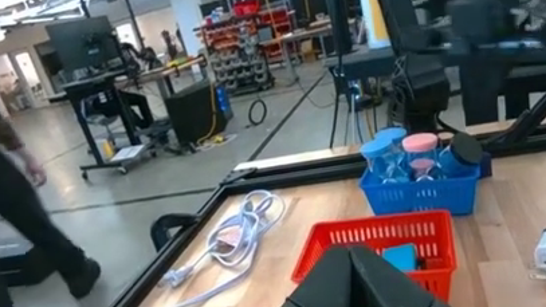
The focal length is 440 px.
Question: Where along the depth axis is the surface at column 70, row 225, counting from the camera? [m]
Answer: Roughly 3.39 m

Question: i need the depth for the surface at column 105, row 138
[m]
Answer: Roughly 4.51 m

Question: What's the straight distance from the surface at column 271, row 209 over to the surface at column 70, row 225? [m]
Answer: Roughly 3.15 m

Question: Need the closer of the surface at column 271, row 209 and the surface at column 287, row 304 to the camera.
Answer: The surface at column 287, row 304

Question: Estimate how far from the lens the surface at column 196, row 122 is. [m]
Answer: Roughly 4.52 m

